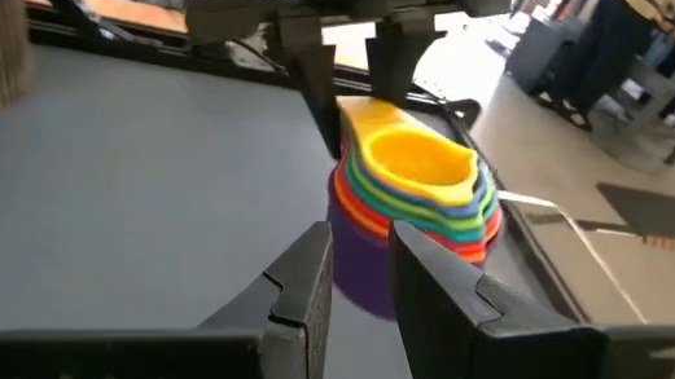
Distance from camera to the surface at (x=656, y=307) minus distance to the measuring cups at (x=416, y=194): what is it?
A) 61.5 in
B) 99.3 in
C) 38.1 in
A)
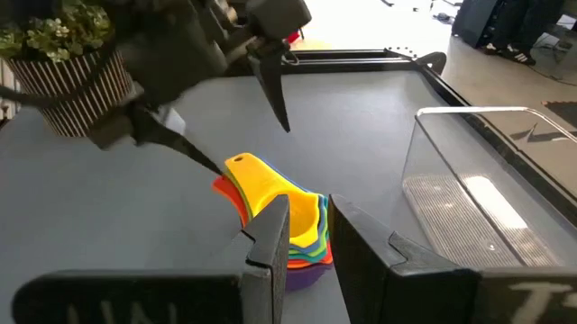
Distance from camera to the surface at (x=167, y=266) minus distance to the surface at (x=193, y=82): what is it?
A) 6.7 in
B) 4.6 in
B)
